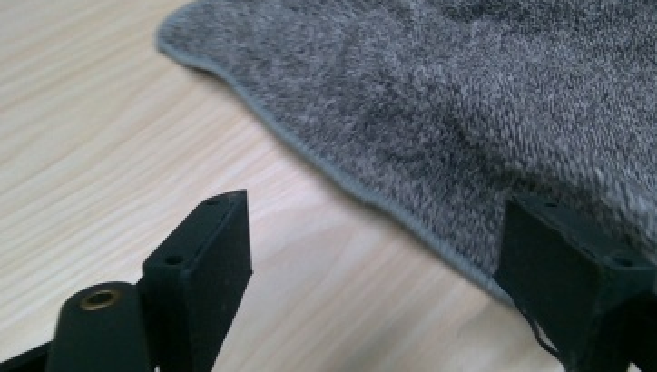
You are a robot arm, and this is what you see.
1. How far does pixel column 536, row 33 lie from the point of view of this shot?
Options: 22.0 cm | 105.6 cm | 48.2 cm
22.0 cm
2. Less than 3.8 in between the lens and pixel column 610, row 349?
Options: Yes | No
Yes
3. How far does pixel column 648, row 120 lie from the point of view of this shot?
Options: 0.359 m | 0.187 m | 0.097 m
0.187 m
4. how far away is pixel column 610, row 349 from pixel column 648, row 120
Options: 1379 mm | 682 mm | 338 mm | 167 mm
167 mm
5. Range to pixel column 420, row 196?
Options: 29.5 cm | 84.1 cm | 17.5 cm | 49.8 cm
17.5 cm
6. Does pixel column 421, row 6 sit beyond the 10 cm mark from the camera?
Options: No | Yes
Yes
